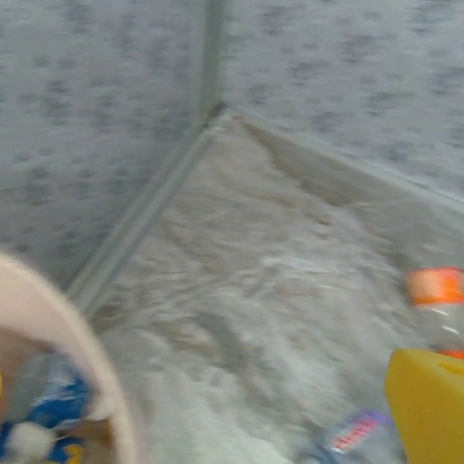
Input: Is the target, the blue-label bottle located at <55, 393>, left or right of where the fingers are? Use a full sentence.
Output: The side of the gripper that the blue-label bottle located at <55, 393> is on is the left.
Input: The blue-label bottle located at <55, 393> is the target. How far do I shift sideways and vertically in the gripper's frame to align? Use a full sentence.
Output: The in-plane displacement from the gripper axis to the blue-label bottle located at <55, 393> amounts to 11.1 centimetres left and 19.5 centimetres down.
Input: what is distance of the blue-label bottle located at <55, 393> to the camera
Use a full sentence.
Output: From the viewpoint of this photo, the blue-label bottle located at <55, 393> is 32.4 centimetres away.
